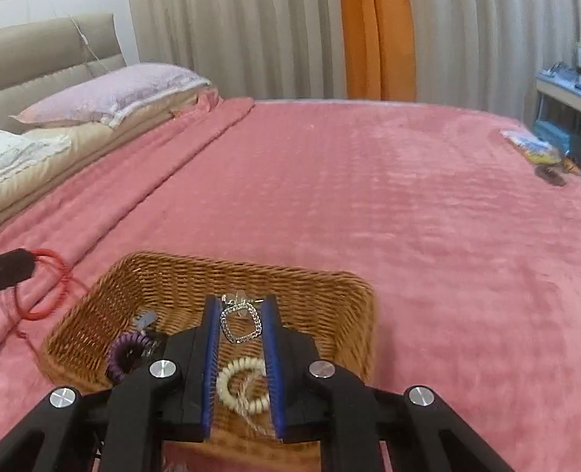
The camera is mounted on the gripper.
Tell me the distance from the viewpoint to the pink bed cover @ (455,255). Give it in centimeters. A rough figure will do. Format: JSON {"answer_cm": 41}
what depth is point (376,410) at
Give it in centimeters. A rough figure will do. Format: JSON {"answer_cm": 7}
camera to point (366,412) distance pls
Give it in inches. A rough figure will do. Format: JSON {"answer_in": 3}
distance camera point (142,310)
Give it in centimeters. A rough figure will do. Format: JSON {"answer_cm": 35}
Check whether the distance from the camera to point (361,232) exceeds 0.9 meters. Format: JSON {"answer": false}
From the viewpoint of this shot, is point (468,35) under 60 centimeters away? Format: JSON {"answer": false}
